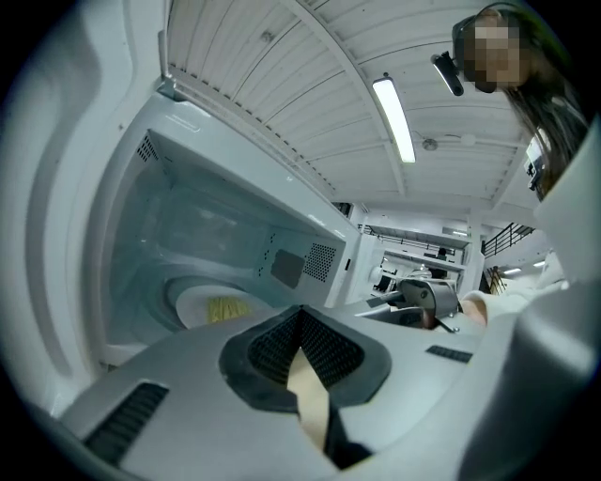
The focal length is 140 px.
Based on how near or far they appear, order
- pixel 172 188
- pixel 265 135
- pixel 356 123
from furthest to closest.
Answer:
pixel 265 135 > pixel 356 123 > pixel 172 188

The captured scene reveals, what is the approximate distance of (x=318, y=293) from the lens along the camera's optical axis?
244mm

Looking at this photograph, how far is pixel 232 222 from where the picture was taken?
34.1 centimetres

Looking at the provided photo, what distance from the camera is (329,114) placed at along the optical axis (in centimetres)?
161.6

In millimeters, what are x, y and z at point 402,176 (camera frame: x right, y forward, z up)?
(1820, 2092, 1103)

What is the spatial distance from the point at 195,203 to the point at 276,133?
284.4 cm

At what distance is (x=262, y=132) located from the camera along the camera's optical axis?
2230 millimetres

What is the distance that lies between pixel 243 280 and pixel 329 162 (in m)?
3.029

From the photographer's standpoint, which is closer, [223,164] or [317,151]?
[223,164]

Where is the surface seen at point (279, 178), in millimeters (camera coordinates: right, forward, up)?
(-20, 130, 57)

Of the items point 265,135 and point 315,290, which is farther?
point 265,135

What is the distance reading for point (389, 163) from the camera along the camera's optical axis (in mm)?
2089

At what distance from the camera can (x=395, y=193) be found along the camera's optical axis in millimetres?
2703

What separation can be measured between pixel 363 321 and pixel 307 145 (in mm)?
3008

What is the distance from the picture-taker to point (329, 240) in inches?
10.31

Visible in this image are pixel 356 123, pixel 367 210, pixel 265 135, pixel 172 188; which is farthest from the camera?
pixel 367 210

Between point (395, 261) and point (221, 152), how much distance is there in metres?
2.988

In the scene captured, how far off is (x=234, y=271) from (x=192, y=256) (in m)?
0.117

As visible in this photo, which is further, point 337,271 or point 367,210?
point 367,210

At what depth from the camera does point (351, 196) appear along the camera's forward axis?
11.338ft

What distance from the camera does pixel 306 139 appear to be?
2.294m

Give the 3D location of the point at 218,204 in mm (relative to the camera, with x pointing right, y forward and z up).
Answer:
(-196, 307, 80)

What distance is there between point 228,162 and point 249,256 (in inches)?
12.77
